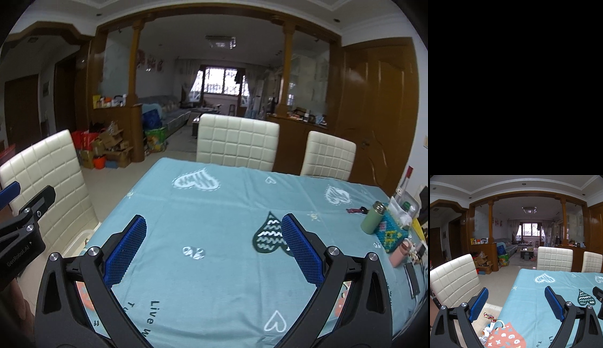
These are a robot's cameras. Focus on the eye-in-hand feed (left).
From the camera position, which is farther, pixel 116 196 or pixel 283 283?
pixel 116 196

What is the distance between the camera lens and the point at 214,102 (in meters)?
5.13

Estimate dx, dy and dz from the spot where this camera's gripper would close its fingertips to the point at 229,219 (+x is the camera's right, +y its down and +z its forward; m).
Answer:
(0.041, 0.091, 0.304)

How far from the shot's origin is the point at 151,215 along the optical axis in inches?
16.30

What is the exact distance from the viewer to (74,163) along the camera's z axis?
1.675 ft

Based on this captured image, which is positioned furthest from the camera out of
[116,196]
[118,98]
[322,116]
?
[118,98]

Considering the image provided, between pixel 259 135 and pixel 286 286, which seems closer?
pixel 286 286

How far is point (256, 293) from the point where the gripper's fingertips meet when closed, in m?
0.24

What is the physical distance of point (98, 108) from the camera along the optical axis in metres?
1.96

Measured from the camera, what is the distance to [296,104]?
7.303 ft

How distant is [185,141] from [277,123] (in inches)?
79.35

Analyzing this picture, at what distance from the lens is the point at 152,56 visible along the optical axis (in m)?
3.34

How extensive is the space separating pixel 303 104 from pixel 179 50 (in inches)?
155.36

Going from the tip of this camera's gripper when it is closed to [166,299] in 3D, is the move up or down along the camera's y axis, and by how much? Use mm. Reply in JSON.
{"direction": "down", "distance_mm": 191}

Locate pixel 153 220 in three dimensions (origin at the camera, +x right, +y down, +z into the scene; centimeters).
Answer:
(-15.7, 12.7, 39.7)

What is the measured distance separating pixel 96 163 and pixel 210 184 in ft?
7.39

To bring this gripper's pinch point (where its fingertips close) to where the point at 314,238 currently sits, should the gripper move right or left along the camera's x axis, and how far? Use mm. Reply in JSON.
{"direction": "right", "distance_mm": 57}

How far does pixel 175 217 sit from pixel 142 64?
414.9 centimetres

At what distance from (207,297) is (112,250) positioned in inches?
10.01

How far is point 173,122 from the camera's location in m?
3.53

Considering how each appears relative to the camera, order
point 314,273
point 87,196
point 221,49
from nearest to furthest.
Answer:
1. point 314,273
2. point 87,196
3. point 221,49

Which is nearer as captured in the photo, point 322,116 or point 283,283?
point 283,283

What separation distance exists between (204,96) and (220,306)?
5.55 m

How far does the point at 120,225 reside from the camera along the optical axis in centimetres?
36.4

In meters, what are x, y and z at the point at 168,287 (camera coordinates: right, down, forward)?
(-0.084, 0.214, 0.246)

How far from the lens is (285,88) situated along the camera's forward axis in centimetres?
174.5

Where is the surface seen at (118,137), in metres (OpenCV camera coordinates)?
(-1.375, -0.499, 2.073)
